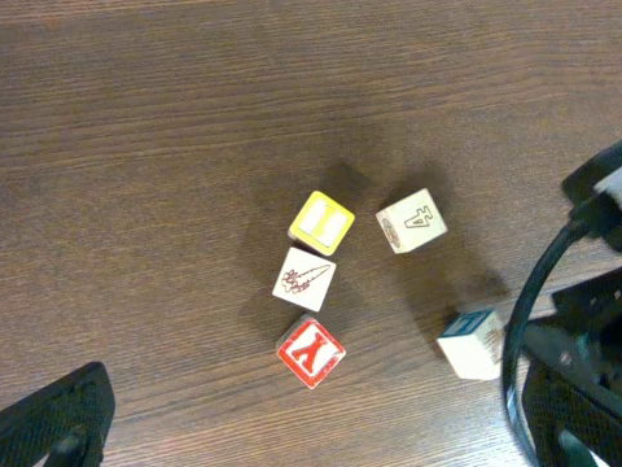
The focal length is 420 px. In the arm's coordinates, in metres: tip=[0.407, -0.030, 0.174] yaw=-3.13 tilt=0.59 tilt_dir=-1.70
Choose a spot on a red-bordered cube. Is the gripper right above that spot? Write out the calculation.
Red-bordered cube: at (310, 350)
Going straight down, the gripper lands at: (295, 323)
Gap right in the picture ≈ 0.009 m
Gap up in the picture ≈ -0.015 m
Picture right, in the arm's axes = (cos(yaw), sin(yaw)) = (cos(-3.13), sin(-3.13)) = (-1.000, -0.012)
Picture up, in the arm's axes = (-sin(yaw), cos(yaw)) = (0.012, -1.000)
Move = gap right × picture right + gap up × picture up = 0.009 × (-1.000, -0.012) + (-0.015) × (0.012, -1.000) = (-0.009, 0.015) m
New position = tip + move = (0.407, -0.030) + (-0.009, 0.015) = (0.398, -0.015) m
Length of the move = √((-0.009)² + 0.015²) = 0.017 m
Lined up (within 0.02 m)? 0.017 < 0.02, so yes
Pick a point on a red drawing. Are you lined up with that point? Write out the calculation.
Red drawing: at (292, 286)
Going straight down, the gripper lands at: (295, 323)
Gap right in the picture ≈ -0.003 m
Gap up in the picture ≈ 0.023 m
Picture right, in the arm's axes = (cos(yaw), sin(yaw)) = (cos(-3.13), sin(-3.13)) = (-1.000, -0.012)
Picture up, in the arm's axes = (-sin(yaw), cos(yaw)) = (0.012, -1.000)
Move = gap right × picture right + gap up × picture up = -0.003 × (-1.000, -0.012) + 0.023 × (0.012, -1.000) = (0.003, -0.023) m
New position = tip + move = (0.407, -0.030) + (0.003, -0.023) = (0.410, -0.053) m
Length of the move = √(0.003² + (-0.023)²) = 0.023 m
Lined up (within 0.02 m)? 0.023 ≥ 0.02, so no
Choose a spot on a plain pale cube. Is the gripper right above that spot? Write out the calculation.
Plain pale cube: at (411, 221)
Going straight down, the gripper lands at: (295, 323)
Gap right in the picture ≈ 0.071 m
Gap up in the picture ≈ 0.063 m
Picture right, in the arm's axes = (cos(yaw), sin(yaw)) = (cos(-3.13), sin(-3.13)) = (-1.000, -0.012)
Picture up, in the arm's axes = (-sin(yaw), cos(yaw)) = (0.012, -1.000)
Move = gap right × picture right + gap up × picture up = 0.071 × (-1.000, -0.012) + 0.063 × (0.012, -1.000) = (-0.070, -0.064) m
New position = tip + move = (0.407, -0.030) + (-0.070, -0.064) = (0.337, -0.094) m
Length of the move = √((-0.070)² + (-0.064)²) = 0.095 m
Lined up (within 0.02 m)? 0.095 ≥ 0.02, so no
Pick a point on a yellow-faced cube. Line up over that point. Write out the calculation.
Yellow-faced cube: at (322, 225)
Going straight down, the gripper lands at: (295, 323)
Gap right in the picture ≈ 0.015 m
Gap up in the picture ≈ 0.059 m
Picture right, in the arm's axes = (cos(yaw), sin(yaw)) = (cos(-3.13), sin(-3.13)) = (-1.000, -0.012)
Picture up, in the arm's axes = (-sin(yaw), cos(yaw)) = (0.012, -1.000)
Move = gap right × picture right + gap up × picture up = 0.015 × (-1.000, -0.012) + 0.059 × (0.012, -1.000) = (-0.014, -0.059) m
New position = tip + move = (0.407, -0.030) + (-0.014, -0.059) = (0.393, -0.089) m
Length of the move = √((-0.014)² + (-0.059)²) = 0.061 m
Already lined up (within 0.02 m)? 0.061 ≥ 0.02, so no
